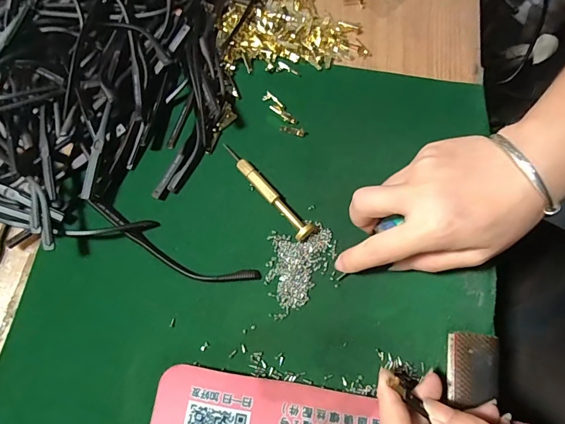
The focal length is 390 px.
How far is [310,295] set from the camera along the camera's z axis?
264 mm

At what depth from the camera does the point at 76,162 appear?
281 mm

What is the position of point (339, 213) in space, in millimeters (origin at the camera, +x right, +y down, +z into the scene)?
(41, 1, 279)

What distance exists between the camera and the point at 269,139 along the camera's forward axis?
0.30 metres

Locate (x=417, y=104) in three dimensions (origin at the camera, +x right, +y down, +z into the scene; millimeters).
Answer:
(110, -87, 314)

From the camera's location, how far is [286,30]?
12.80 inches

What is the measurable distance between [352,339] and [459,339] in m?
0.07

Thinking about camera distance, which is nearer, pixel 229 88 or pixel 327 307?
pixel 327 307

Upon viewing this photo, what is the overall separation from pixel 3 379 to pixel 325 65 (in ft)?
1.06

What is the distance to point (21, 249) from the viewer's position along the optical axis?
268 millimetres

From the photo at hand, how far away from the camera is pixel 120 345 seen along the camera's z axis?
0.827 ft

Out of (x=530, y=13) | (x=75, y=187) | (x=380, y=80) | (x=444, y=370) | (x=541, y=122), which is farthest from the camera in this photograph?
(x=530, y=13)

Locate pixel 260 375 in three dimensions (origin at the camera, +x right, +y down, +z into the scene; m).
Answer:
(-0.014, 0.104, 0.245)

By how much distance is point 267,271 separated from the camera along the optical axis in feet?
0.88

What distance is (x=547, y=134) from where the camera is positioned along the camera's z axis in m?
0.22

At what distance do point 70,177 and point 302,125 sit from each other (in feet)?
0.58

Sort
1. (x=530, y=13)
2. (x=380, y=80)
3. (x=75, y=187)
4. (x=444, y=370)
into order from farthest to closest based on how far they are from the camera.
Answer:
(x=530, y=13), (x=380, y=80), (x=75, y=187), (x=444, y=370)

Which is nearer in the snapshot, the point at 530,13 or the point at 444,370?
the point at 444,370

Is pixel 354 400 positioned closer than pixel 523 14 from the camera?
Yes

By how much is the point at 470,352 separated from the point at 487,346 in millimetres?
13

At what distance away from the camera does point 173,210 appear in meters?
0.28

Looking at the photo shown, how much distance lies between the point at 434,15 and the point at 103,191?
12.56 inches

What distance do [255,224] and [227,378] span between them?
103 mm
